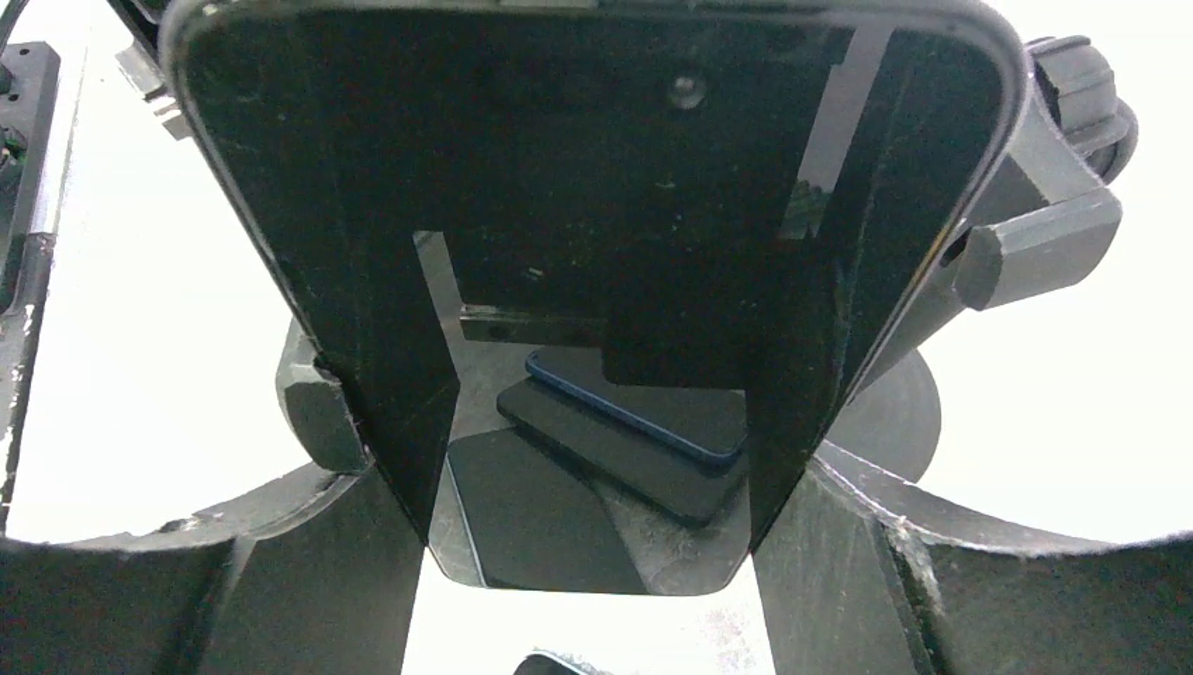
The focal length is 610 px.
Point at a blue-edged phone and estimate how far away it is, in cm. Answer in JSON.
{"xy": [694, 418], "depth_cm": 9.9}
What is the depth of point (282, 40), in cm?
5.4
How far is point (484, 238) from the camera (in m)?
0.073
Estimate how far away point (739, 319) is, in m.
0.083
